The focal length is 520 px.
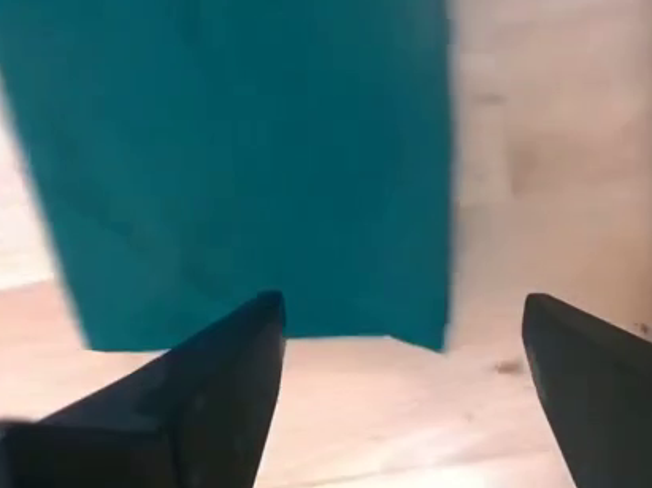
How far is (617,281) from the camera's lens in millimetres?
146

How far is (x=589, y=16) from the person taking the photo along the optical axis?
12.3cm

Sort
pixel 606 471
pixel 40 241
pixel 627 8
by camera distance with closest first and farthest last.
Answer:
pixel 606 471
pixel 627 8
pixel 40 241

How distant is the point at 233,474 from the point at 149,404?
0.023 m

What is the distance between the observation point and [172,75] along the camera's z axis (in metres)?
0.139

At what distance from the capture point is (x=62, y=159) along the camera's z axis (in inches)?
5.88

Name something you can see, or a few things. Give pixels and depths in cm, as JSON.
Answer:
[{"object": "napkin", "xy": [233, 133], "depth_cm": 14.3}]

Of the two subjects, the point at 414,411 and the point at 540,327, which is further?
the point at 414,411

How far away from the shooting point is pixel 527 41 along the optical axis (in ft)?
0.417

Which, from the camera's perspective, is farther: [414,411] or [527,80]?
[414,411]

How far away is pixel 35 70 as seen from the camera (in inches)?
5.57

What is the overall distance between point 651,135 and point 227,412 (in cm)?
12.9

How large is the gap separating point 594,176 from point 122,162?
5.23 inches

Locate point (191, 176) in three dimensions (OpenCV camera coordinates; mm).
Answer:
(-38, -19, 148)

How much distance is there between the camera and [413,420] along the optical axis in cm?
16.9

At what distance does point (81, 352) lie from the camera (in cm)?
17.3

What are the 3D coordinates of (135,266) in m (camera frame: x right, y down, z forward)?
(-0.058, 0.007, 0.160)

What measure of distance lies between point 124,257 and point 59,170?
31mm
